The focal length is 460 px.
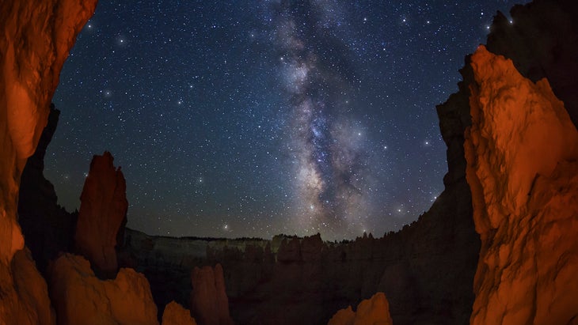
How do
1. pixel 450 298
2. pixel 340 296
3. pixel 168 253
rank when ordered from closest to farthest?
pixel 450 298, pixel 340 296, pixel 168 253

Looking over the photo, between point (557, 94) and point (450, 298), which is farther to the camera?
point (450, 298)

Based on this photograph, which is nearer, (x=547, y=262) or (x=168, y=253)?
(x=547, y=262)

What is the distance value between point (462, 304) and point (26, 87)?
57.0 ft

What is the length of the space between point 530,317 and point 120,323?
10.1m

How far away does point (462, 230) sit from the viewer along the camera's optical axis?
19.2 metres

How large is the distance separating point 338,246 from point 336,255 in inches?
27.3

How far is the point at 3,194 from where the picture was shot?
192 inches

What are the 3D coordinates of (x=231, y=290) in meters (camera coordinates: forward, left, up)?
(28.67, 3.60, -8.03)

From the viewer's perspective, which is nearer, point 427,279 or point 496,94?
point 496,94

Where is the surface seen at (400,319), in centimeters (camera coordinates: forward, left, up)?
(2112, -513, -723)

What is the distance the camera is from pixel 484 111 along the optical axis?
283 inches

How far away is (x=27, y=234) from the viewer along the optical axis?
60.6 ft

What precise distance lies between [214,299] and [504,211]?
17057 mm

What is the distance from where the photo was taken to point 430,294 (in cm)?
2028

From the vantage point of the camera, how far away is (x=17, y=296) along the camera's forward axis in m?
6.72

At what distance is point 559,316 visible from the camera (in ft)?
18.5

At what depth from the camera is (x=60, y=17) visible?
6270mm

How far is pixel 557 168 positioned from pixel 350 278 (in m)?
21.7

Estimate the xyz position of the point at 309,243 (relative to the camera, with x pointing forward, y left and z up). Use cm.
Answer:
(2880, -132, -508)

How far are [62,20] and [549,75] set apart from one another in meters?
13.6

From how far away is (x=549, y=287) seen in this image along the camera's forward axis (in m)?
5.80

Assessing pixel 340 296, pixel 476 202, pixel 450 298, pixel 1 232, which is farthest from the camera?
pixel 340 296
